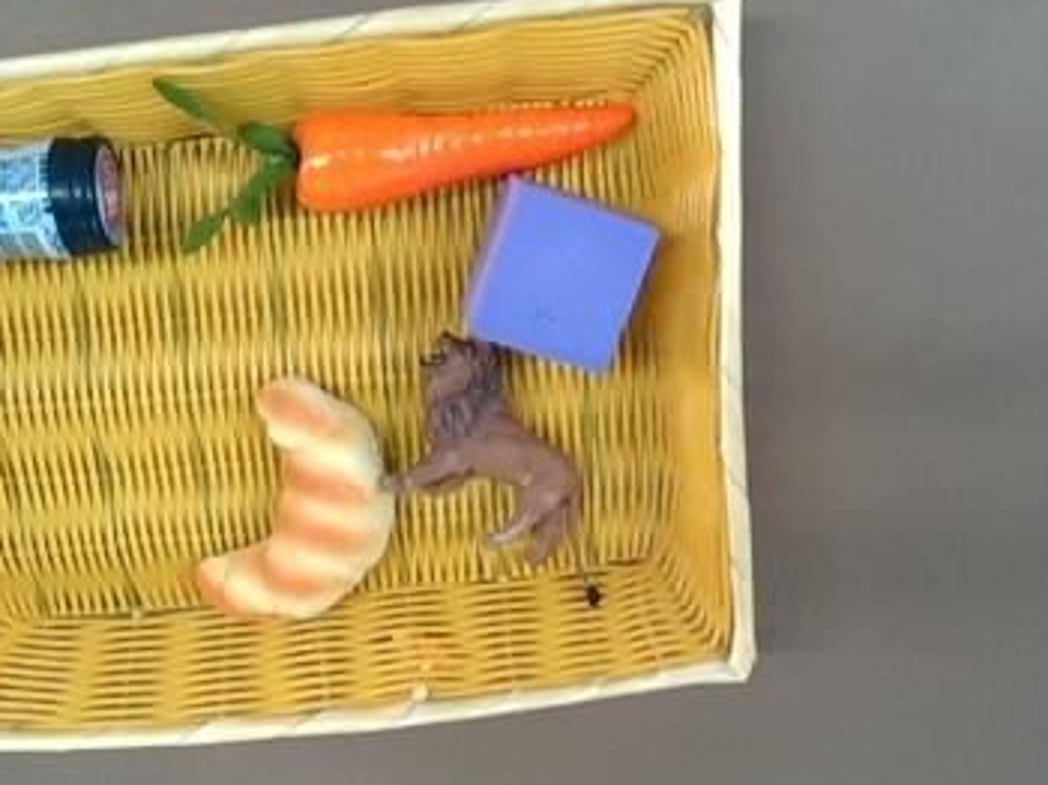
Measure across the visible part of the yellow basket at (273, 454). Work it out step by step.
True span ≈ 29.0 cm
Edges: (221, 34), (309, 736)
Span in the image = √((309 − 221)² + (736 − 34)²) = 707 px
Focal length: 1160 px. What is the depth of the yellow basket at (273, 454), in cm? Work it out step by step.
Distance = focal length × true span / span in the image = 1160 × 29.0 / 707 = 47.6 cm
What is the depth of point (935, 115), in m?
0.501
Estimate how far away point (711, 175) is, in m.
0.454
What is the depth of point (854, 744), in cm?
58.3
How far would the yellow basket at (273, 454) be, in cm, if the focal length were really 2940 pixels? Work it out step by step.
Distance = focal length × true span / span in the image = 2940 × 29.0 / 707 = 120.6 cm
